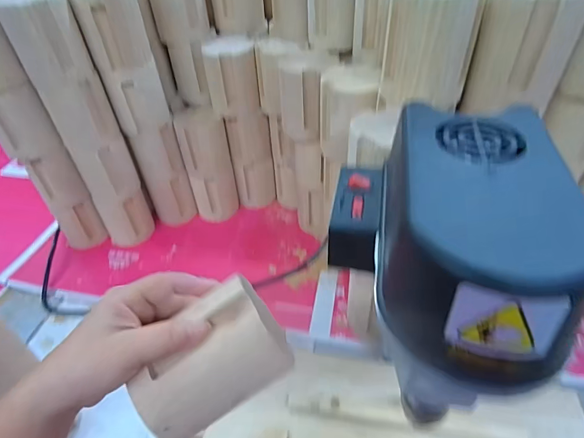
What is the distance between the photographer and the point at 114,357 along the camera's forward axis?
234 millimetres

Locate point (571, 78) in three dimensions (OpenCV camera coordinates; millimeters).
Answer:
(262, -133, 371)

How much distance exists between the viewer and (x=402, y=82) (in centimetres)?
36.6

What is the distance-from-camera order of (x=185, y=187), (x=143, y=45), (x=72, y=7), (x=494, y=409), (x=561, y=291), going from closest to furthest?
(x=561, y=291) < (x=494, y=409) < (x=72, y=7) < (x=143, y=45) < (x=185, y=187)

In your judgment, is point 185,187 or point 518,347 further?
point 185,187

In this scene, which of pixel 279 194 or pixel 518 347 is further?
pixel 279 194

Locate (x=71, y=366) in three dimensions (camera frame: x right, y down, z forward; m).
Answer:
(-0.136, 0.090, 0.228)

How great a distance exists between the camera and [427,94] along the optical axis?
365mm

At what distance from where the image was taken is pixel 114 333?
0.239 meters

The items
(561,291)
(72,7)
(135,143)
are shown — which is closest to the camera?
(561,291)

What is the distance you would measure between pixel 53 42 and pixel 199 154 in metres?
0.241

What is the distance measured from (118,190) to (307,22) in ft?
1.235

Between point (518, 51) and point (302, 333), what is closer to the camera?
point (518, 51)

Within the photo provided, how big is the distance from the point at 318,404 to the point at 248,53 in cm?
46.8

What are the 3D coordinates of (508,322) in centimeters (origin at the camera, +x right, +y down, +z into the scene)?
(8.4, 4.0, 15.3)

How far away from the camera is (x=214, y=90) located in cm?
58.8

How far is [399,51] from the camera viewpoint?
35.8 cm

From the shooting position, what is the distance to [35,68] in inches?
18.39

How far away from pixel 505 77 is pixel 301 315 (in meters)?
0.375

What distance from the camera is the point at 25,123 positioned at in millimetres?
514

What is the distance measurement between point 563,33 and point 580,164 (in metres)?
0.169

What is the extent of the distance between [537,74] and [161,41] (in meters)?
0.509

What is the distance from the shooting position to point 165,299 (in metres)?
0.276
